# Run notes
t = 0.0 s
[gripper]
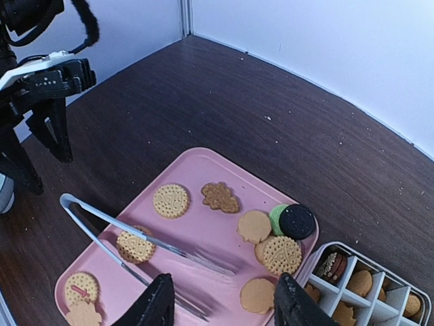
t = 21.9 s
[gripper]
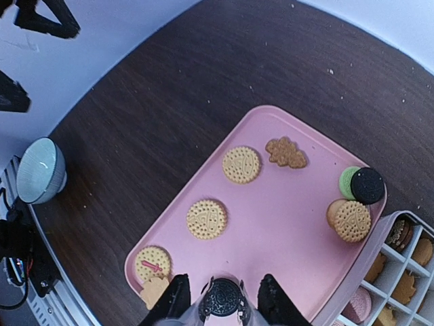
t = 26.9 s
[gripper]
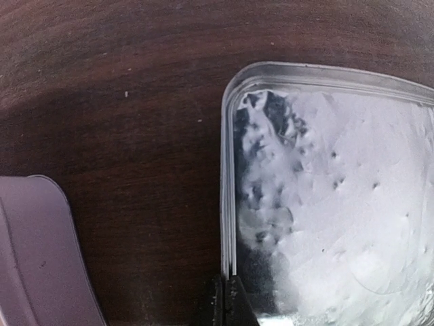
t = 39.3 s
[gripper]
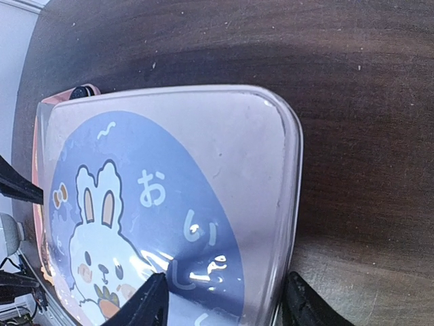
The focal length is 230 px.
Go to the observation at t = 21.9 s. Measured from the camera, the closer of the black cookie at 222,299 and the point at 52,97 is the black cookie at 222,299.
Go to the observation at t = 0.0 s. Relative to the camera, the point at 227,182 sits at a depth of 0.317 meters.
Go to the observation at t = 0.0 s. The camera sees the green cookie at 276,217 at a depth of 0.280 meters.
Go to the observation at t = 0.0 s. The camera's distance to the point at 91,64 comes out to 0.461 meters.
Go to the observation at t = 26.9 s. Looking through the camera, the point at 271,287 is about 0.096 meters away.
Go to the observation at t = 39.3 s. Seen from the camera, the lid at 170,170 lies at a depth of 0.093 meters.
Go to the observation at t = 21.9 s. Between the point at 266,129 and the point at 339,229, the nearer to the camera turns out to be the point at 339,229.
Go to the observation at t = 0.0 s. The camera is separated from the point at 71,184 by 0.310 meters.
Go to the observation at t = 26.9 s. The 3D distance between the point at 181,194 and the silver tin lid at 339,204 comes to 0.075 meters.
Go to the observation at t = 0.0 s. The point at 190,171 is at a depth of 0.325 meters.
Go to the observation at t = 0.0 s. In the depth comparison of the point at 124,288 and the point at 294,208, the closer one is the point at 124,288.
